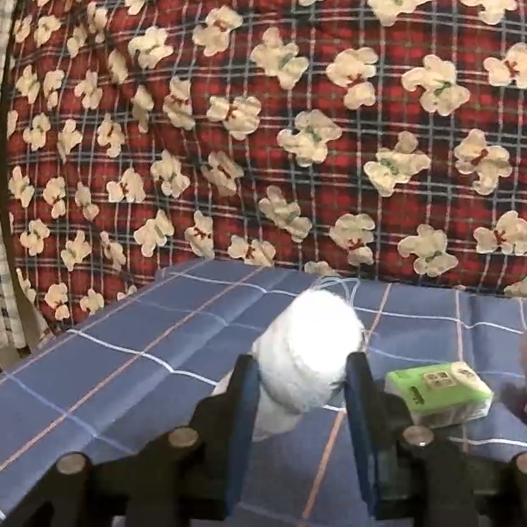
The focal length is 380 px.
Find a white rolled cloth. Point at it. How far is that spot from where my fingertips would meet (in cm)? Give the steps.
Where the fingertips would meet: pixel (301, 368), depth ≈ 13.1 cm
White rolled cloth: pixel (309, 358), depth ≈ 10.8 cm
Ahead = object depth - fingertip depth = 10.8 - 13.1 = -2.3 cm
Right of the fingertips ≈ 0.3 cm
Down from the fingertips ≈ -0.9 cm
Straight-line distance = √(ahead² + right² + down²) = √((-2.3)² + 0.3² + (-0.9)²) = 2.5 cm
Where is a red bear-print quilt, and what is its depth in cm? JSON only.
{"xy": [374, 65], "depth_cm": 38.4}
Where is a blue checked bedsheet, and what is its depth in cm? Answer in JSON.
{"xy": [66, 404], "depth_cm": 22.8}
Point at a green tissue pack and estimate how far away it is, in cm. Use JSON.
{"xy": [439, 391], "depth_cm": 23.6}
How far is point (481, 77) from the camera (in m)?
0.35
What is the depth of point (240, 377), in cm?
10.6
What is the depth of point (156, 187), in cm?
56.3
